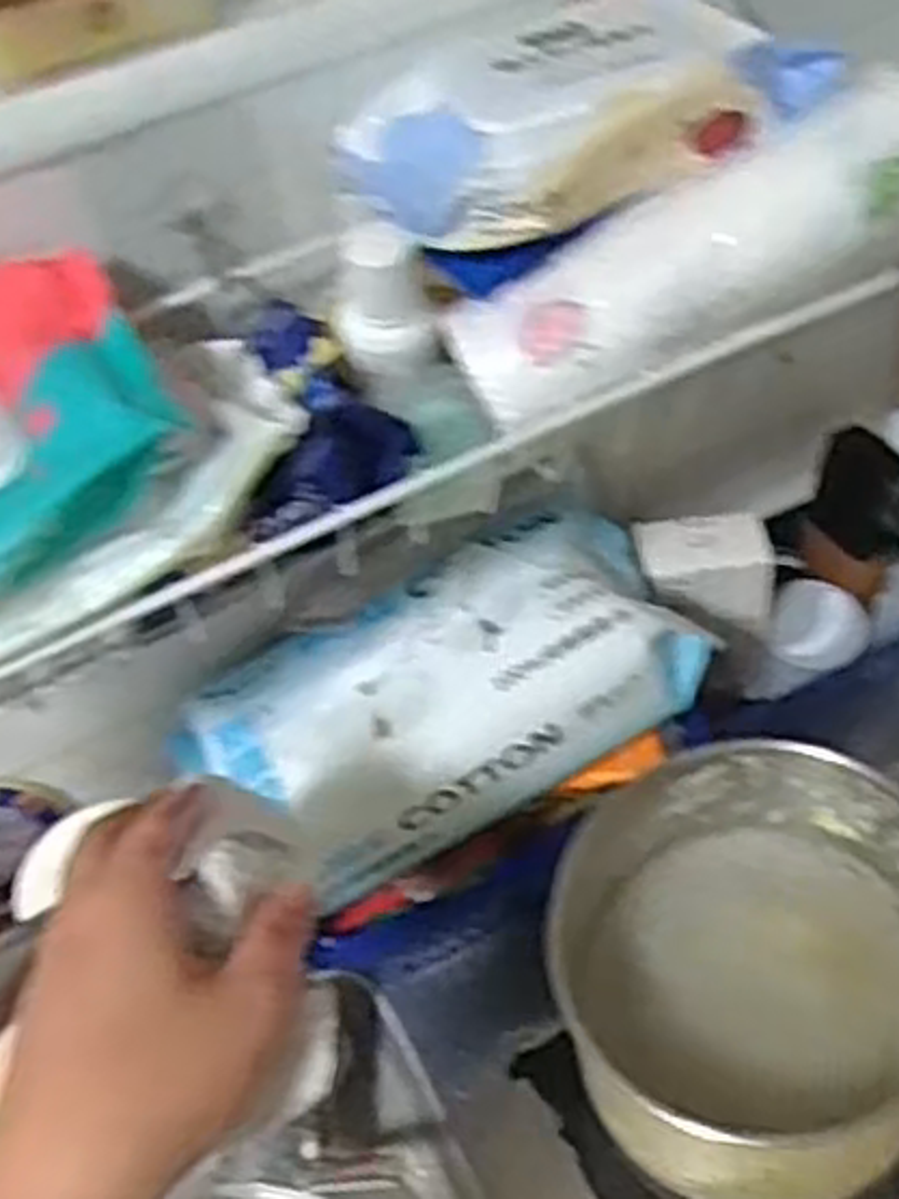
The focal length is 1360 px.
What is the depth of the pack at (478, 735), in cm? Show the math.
Opposite edges: (186, 773), (623, 529)
True span: about 21.7 cm
Span in pixels = sqrt((623 - 186)^2 + (773 - 529)^2) = 501 px
Depth = focal length * true span / span in pixels = 1360 * 21.7 / 501 = 58.9 cm
